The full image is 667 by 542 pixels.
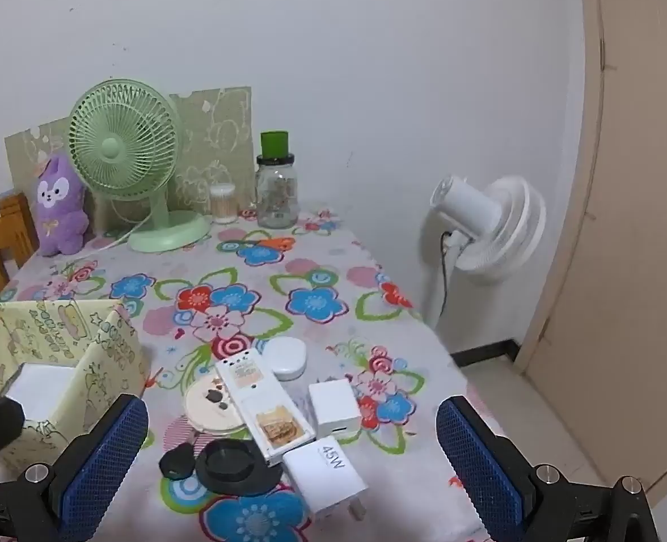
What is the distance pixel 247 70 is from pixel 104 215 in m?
0.457

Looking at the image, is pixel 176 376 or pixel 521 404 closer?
pixel 176 376

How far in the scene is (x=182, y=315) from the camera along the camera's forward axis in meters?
0.419

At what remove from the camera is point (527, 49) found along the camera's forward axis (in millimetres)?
750

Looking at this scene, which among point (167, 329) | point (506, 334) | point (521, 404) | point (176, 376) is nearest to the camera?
point (176, 376)

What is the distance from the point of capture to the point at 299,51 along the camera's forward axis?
2.107 feet

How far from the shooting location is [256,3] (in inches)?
22.08

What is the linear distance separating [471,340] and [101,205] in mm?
1296

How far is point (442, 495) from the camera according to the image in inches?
8.99

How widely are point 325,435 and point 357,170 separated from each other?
664 millimetres

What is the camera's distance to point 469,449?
8.5cm

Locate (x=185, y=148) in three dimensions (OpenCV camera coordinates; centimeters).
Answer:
(-30.9, -27.1, 67.2)

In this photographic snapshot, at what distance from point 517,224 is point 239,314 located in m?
0.594

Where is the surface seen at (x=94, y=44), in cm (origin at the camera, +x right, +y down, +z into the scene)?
(-47.3, -49.6, 48.7)

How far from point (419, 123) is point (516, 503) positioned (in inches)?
34.09

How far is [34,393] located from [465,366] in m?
1.439

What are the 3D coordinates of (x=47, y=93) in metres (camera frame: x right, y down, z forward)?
(-0.596, -0.411, 0.493)

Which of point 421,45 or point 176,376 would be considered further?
point 421,45

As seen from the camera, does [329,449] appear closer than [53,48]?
Yes

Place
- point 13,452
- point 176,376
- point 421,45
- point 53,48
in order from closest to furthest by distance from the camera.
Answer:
point 13,452 → point 176,376 → point 53,48 → point 421,45

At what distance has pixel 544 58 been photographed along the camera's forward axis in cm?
77.4

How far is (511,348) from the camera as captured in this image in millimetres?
1367

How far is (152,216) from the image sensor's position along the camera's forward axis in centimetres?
61.1
